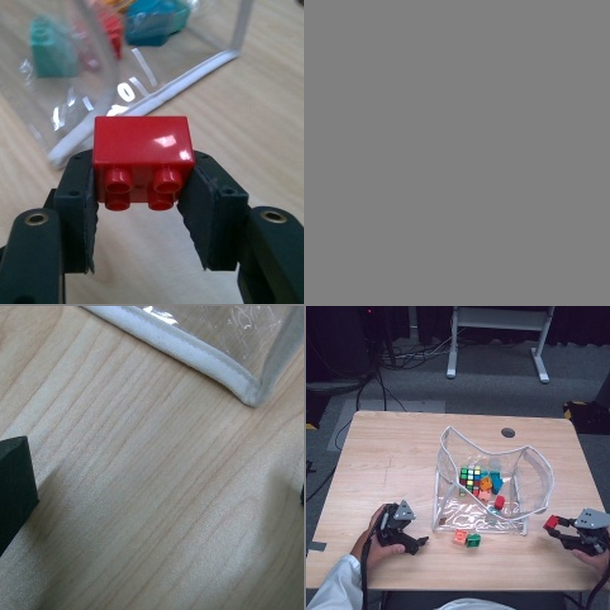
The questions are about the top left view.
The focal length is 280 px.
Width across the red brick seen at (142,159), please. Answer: 3.0 centimetres
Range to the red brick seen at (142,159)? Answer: 8.0 centimetres
